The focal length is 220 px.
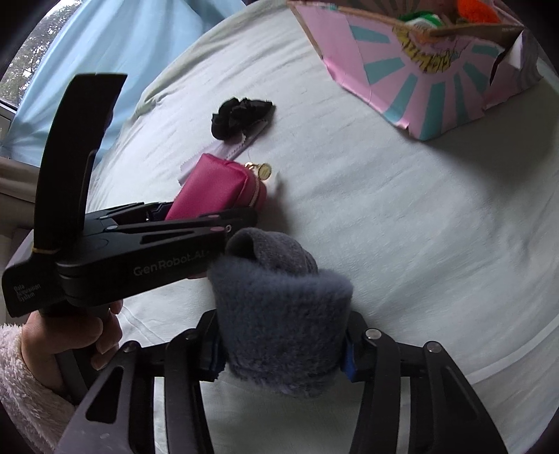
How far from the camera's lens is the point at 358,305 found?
0.459 ft

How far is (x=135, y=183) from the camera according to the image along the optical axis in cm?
35.6

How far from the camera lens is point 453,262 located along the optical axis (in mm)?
113

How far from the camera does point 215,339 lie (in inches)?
3.11

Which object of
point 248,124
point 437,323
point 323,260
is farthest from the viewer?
point 248,124

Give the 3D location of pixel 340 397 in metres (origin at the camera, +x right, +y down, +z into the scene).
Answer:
(0.044, 0.118, 0.121)

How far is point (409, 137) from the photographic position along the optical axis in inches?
5.75

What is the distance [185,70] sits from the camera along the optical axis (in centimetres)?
38.9

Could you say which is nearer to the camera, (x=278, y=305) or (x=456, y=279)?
(x=278, y=305)

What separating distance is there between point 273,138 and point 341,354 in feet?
0.683

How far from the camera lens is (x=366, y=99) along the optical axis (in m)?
0.170

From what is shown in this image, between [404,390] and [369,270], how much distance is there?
93 millimetres

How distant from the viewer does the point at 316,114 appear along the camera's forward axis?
194 mm

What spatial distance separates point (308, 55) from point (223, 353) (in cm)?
34.8

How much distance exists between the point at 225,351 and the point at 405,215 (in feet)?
0.473

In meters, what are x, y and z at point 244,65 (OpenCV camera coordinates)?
(-0.062, -0.301, 0.281)

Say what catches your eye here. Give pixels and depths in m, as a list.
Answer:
- grey fuzzy sock (280, 311): 0.072 m

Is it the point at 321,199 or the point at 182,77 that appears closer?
the point at 321,199
